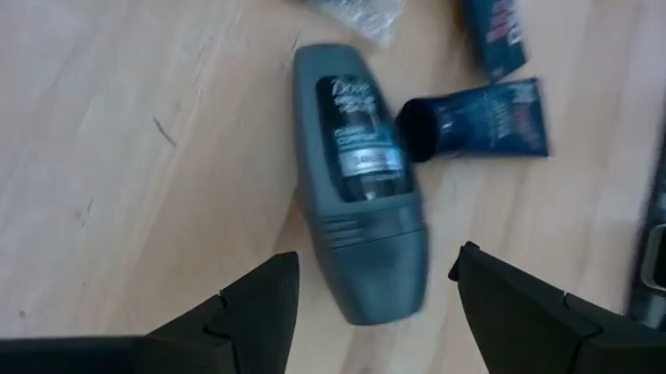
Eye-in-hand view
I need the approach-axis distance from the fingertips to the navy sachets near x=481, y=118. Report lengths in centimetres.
Approx. 7.5 cm
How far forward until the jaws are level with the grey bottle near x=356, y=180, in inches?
Approx. 0.7 in
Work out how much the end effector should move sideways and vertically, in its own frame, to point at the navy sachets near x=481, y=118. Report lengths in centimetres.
Right 5.4 cm and up 3.1 cm
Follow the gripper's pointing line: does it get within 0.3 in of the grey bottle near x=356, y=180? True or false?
False
